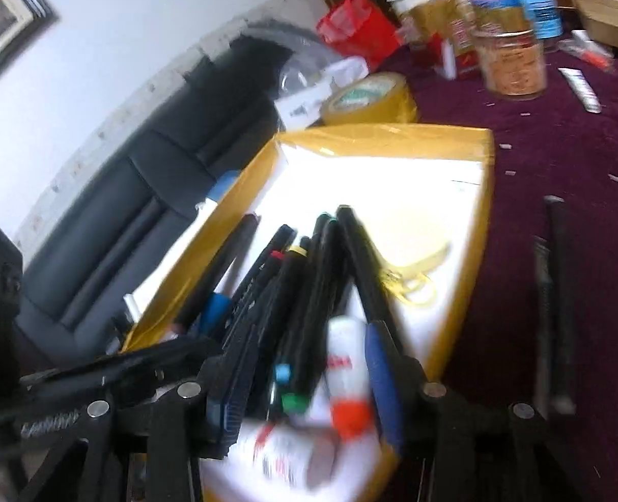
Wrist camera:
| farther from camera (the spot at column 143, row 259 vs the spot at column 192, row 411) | The spot at column 143, row 259. |
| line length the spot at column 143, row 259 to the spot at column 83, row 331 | 0.369 m. |
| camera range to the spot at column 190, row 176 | 1.040 m. |
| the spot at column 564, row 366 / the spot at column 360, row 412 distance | 0.113 m. |
